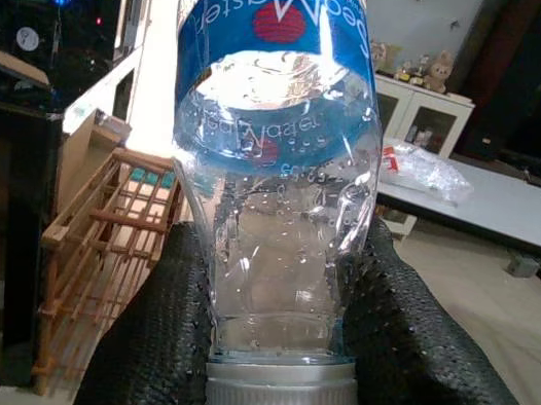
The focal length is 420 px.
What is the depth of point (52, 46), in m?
0.92
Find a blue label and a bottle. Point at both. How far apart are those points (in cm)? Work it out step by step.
Blue label: pixel (267, 9), depth ≈ 8.5 cm
Bottle: pixel (277, 133), depth ≈ 8.6 cm
Offset across the image ≈ 2.5 cm
Depth offset = 8.6 − 8.5 = 0.1 cm
Total distance = √(offset across the image² + depth offset²) = √(2.5² + 0.1²) = 2.5 cm
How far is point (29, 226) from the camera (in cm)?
80.1
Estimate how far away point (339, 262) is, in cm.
7.9
